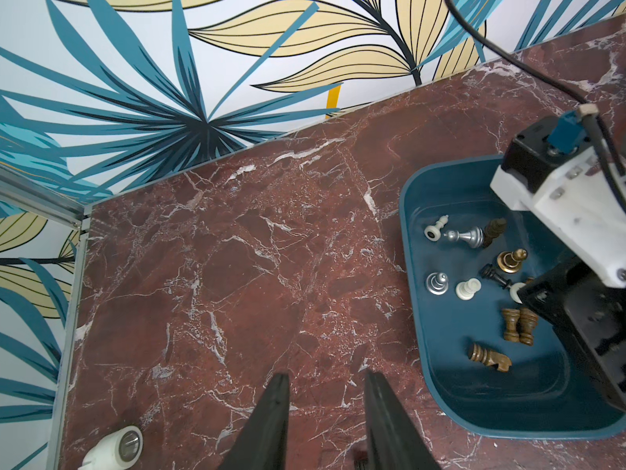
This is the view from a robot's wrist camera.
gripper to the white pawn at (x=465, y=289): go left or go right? Right.
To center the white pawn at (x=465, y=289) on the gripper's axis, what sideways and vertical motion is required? You'd move 15.5 cm right and 9.5 cm down.
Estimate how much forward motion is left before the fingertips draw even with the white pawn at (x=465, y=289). The white pawn at (x=465, y=289): 17.1 cm.
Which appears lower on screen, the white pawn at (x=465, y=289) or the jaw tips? In the picture, the jaw tips appear lower than the white pawn at (x=465, y=289).
